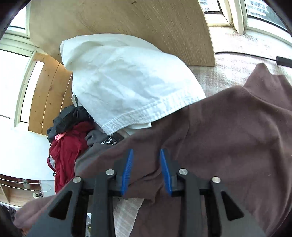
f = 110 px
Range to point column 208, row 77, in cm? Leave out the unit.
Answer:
18.9
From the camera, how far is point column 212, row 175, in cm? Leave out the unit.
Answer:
14.2
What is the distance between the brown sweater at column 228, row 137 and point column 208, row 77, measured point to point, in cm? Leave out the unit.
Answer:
12.2
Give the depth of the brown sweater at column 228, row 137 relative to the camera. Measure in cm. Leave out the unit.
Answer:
14.8
